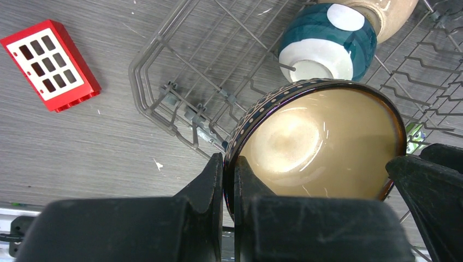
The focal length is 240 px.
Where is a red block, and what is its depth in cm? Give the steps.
Position in the image: (41, 48)
Edge pixels: (28, 79), (77, 50)
Apparent span = √((77 − 28)² + (79 − 50)²) = 57 px
Actual span ≈ 6.9 cm
Distance = focal length × actual span ÷ apparent span = 240 × 6.9 ÷ 57 = 29.1 cm
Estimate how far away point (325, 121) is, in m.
0.167
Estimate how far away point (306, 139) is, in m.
0.179
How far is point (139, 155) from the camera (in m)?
0.377
